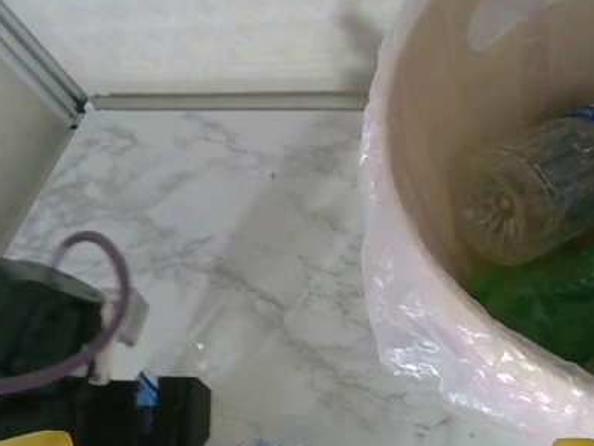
From where the camera is, is point [261, 370] the more distant one compared to point [64, 242]?
A: Yes
B: No
Answer: B
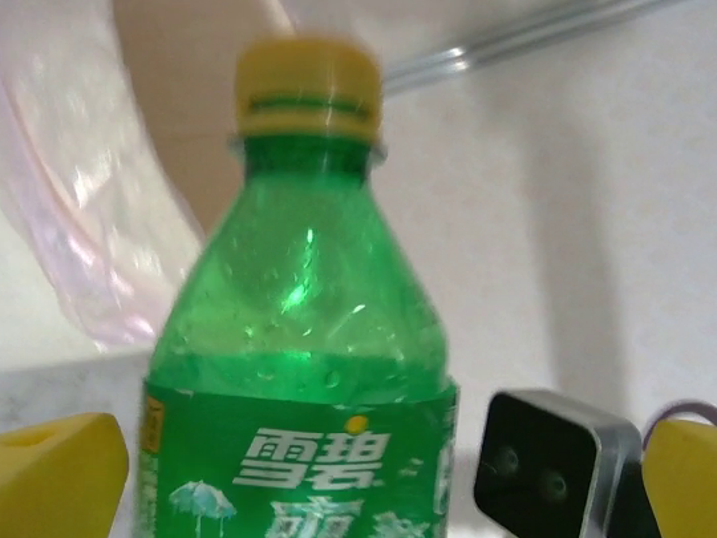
From where the camera is, is point [716, 122] the more distant one compared to point [218, 108]?
A: Yes
B: No
Answer: A
